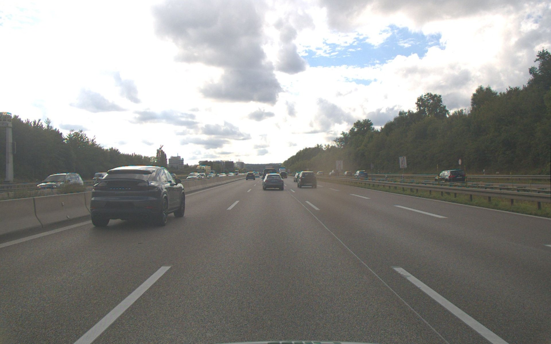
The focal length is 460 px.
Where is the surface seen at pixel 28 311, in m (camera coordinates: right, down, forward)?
(-2.76, 1.49, 5.10)

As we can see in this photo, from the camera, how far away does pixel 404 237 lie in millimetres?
10620

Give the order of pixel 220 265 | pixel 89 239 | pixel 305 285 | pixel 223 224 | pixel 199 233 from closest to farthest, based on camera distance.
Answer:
pixel 305 285 < pixel 220 265 < pixel 89 239 < pixel 199 233 < pixel 223 224

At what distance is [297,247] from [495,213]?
990cm

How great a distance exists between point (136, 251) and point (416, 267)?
5.09 meters

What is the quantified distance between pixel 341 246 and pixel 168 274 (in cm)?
381

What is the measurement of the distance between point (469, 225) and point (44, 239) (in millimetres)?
10788

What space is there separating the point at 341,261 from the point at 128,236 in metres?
5.38

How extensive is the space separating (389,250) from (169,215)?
7.58 m

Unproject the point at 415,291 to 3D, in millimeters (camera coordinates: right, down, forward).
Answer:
(1712, 1478, 5852)

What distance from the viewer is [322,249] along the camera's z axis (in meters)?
8.99

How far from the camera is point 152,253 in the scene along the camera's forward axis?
28.7 ft

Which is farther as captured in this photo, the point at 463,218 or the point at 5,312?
the point at 463,218

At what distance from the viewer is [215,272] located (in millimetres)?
6928

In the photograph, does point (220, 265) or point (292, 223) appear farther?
point (292, 223)

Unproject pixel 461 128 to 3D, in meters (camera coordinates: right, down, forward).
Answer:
(26.64, -5.67, 67.95)

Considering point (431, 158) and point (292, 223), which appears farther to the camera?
point (431, 158)

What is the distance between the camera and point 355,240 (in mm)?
10145

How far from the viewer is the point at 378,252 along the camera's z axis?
8.57 metres

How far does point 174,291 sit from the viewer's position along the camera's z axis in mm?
5951

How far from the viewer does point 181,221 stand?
559 inches

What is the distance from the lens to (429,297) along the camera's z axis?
220 inches

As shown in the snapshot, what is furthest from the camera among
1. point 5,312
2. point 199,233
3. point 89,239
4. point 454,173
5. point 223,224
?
point 454,173
